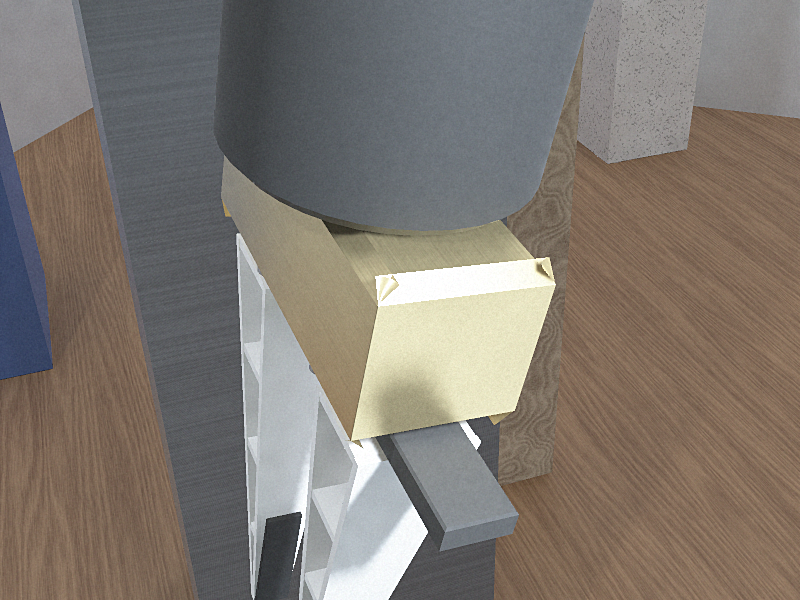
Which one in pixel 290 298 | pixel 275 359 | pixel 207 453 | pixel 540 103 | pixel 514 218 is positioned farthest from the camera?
pixel 514 218

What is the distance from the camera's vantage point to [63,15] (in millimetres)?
2652

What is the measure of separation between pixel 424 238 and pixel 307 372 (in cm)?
8.4

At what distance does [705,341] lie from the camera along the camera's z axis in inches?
70.20

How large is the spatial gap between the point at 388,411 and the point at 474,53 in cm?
6.4

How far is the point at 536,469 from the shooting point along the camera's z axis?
4.876 feet

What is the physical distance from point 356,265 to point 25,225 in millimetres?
1786

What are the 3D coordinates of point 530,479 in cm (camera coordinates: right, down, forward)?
(19.7, 27.1, 149.5)

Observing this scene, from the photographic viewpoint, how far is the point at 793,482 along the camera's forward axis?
1.474m

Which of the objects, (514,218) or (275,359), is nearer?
(275,359)

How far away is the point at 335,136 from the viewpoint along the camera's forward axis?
15.7 cm

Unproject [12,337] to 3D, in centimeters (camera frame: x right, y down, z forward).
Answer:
(-66.6, 6.4, 170.5)

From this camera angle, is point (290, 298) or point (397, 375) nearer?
point (397, 375)

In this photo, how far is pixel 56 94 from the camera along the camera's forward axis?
8.806 ft

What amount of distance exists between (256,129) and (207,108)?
48.7 centimetres

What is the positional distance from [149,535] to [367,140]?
1.360 metres

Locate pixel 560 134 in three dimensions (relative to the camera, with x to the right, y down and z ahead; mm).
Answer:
(194, -200, 1197)

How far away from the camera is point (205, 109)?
24.89 inches

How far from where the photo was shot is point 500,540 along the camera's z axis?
1392mm

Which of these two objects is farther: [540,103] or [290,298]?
[290,298]

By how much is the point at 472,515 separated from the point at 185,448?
2.044ft

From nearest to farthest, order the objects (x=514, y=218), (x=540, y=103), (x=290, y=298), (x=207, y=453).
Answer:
(x=540, y=103)
(x=290, y=298)
(x=207, y=453)
(x=514, y=218)

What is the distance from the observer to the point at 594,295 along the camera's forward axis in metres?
1.922
